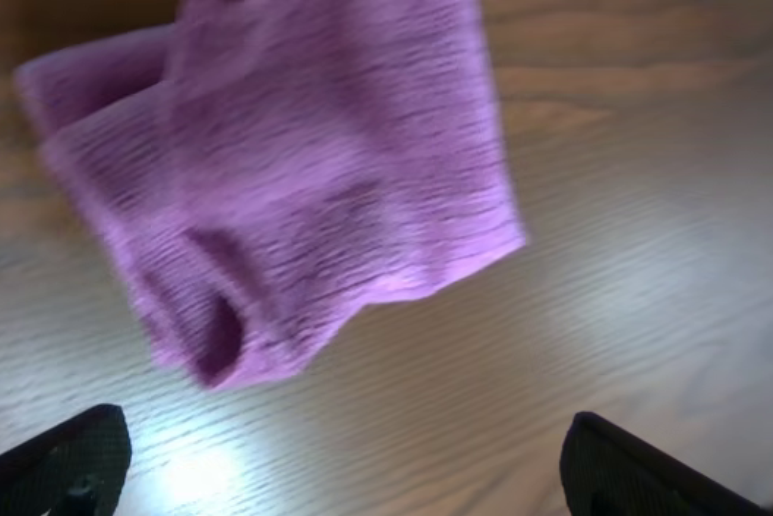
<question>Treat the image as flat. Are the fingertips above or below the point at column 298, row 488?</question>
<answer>above</answer>
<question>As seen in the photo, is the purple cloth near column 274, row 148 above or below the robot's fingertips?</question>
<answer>above</answer>
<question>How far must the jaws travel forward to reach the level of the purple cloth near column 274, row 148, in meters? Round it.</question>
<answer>around 0.07 meters</answer>
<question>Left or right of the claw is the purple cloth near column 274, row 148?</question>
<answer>left</answer>
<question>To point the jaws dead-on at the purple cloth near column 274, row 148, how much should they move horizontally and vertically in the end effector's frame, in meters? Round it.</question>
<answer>left 0.02 meters, up 0.04 meters</answer>
